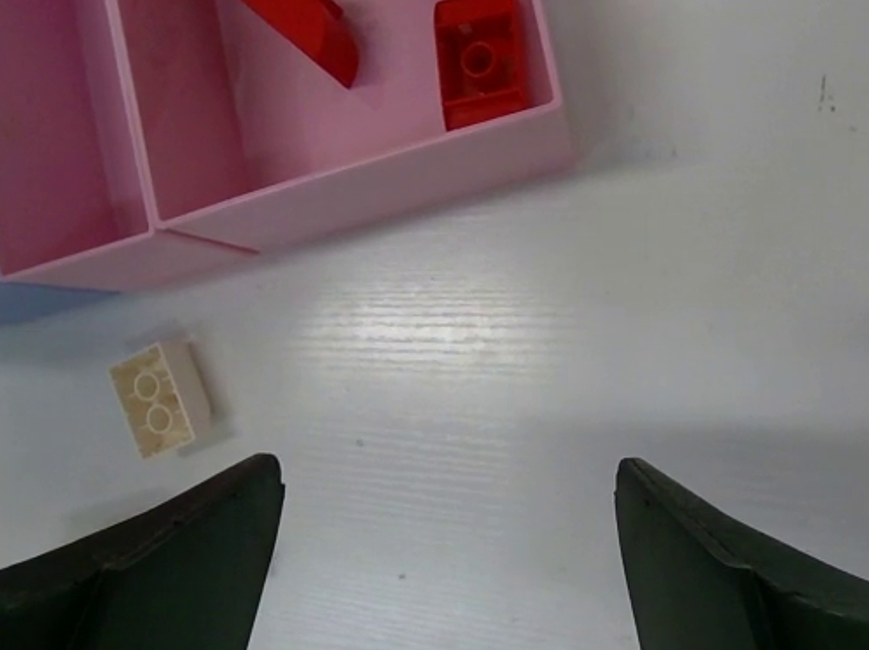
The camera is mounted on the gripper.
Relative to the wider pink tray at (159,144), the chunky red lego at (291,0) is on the right in the image.
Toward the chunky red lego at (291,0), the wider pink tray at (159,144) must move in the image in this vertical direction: up.
